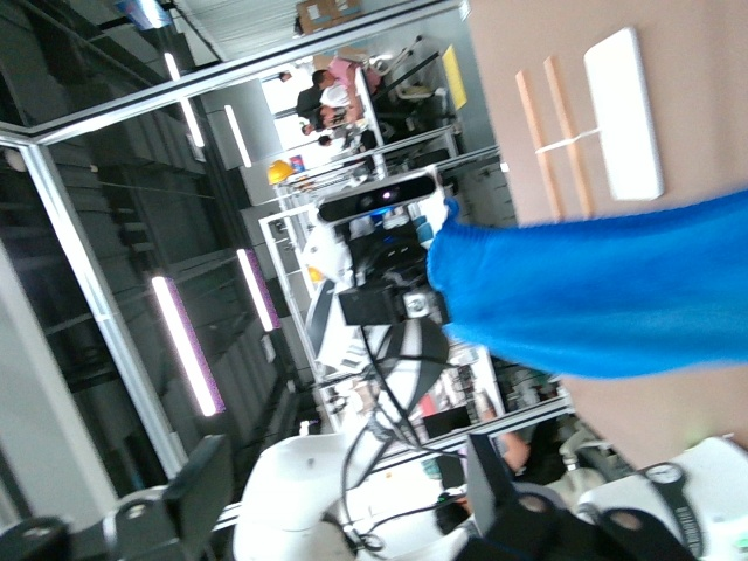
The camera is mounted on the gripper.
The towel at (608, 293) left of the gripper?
No
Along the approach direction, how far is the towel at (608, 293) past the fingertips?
About 9.2 centimeters
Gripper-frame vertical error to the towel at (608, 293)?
Up 4.3 centimeters
